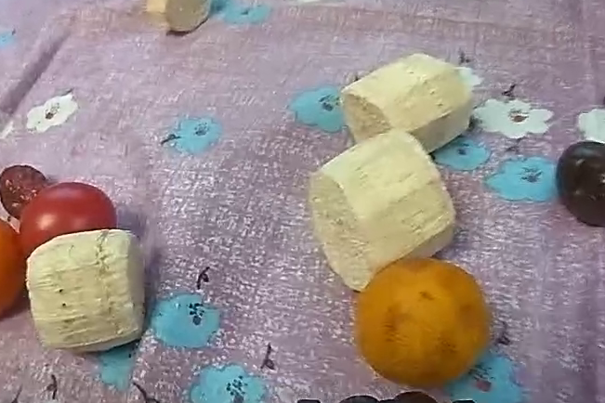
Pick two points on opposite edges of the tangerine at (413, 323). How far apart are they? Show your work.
Physical size: about 3.2 cm
Endpoints: (355, 323), (490, 323)
Size in the image = 490 - 355 = 135 px
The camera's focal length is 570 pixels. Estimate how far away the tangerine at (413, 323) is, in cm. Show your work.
Distance = focal length * physical size / size in the image = 570 * 3.2 / 135 = 13.5 cm
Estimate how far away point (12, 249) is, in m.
0.152
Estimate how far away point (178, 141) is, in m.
0.196
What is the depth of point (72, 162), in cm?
19.6
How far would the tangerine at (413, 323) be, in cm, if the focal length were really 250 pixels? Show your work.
Distance = focal length * physical size / size in the image = 250 * 3.2 / 135 = 5.9 cm
